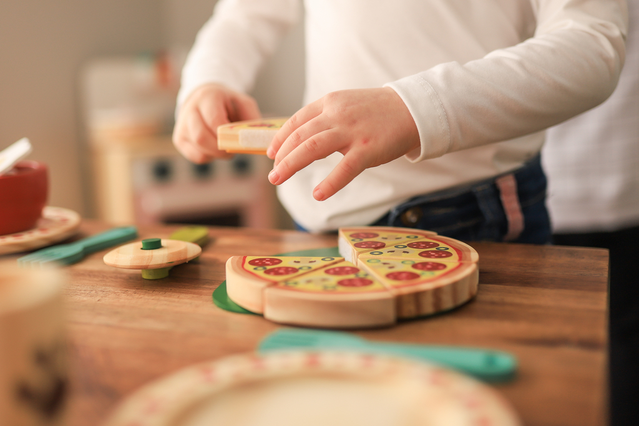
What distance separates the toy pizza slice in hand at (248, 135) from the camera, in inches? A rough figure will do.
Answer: 23 in
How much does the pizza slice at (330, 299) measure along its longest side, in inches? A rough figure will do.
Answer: 3 in
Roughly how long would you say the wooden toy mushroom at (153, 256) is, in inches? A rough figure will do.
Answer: 3 in
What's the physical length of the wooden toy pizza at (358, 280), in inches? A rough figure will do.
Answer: 6 in
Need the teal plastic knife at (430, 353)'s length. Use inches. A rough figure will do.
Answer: 5 in
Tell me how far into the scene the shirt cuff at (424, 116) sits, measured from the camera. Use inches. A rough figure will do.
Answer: 21 in
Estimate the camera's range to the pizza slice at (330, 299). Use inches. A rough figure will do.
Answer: 17 in
